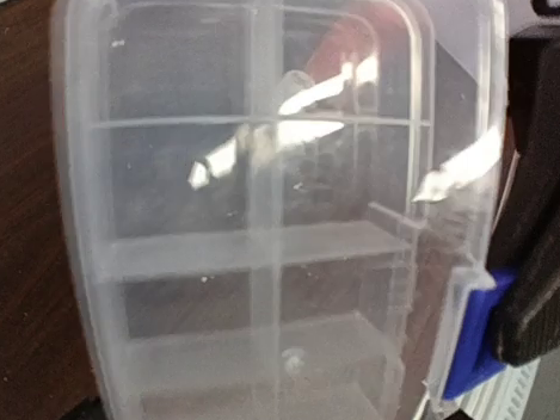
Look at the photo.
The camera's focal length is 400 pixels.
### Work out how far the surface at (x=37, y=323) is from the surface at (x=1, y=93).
166 mm.

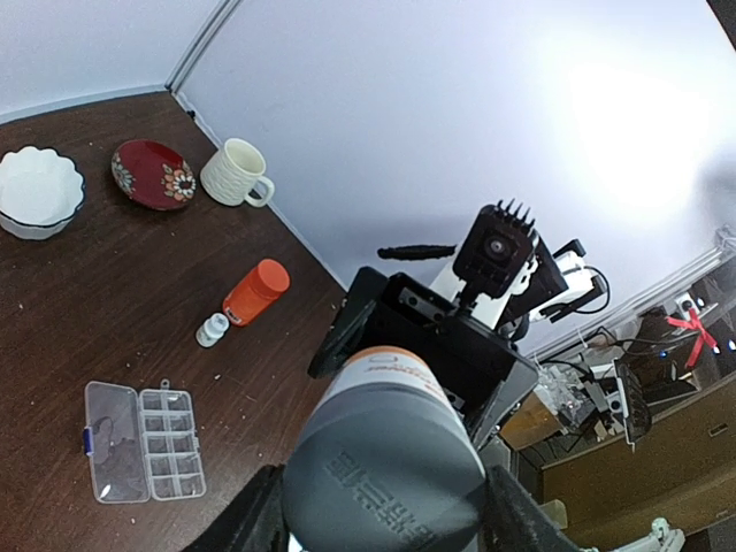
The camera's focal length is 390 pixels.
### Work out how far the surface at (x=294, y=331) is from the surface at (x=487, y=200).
427 mm.

